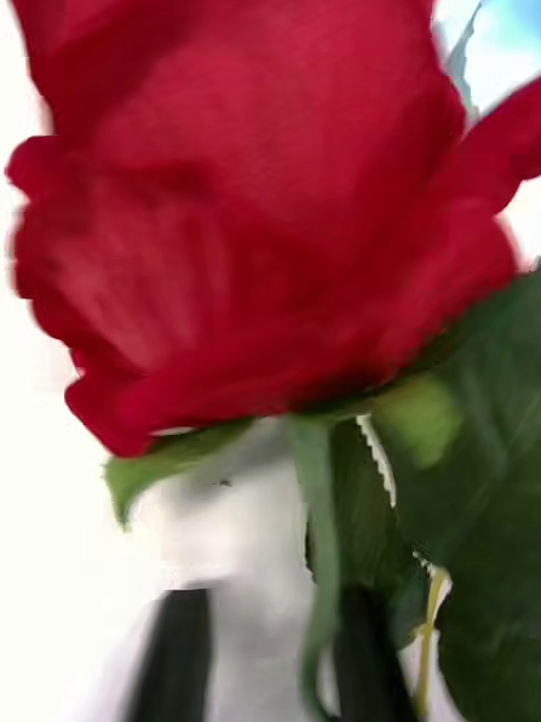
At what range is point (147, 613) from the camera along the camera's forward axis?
0.11 meters

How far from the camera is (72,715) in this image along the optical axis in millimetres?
105

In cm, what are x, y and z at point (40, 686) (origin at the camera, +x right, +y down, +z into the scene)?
(-5.1, 7.2, 10.4)

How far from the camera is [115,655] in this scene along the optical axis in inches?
4.19

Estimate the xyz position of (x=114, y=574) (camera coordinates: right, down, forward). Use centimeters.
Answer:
(-3.6, 4.9, 10.7)

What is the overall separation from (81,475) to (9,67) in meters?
0.09

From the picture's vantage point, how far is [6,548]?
0.340ft

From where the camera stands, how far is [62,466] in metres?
0.11

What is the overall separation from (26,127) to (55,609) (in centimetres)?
10.8

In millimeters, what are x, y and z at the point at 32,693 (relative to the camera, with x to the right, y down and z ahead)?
(-53, 74, 103)

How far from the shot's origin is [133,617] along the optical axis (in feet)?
0.35

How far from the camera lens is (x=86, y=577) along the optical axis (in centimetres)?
10.6

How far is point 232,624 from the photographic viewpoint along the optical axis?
0.366 feet

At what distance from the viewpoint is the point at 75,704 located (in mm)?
105

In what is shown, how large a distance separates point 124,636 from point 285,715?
4.4 cm
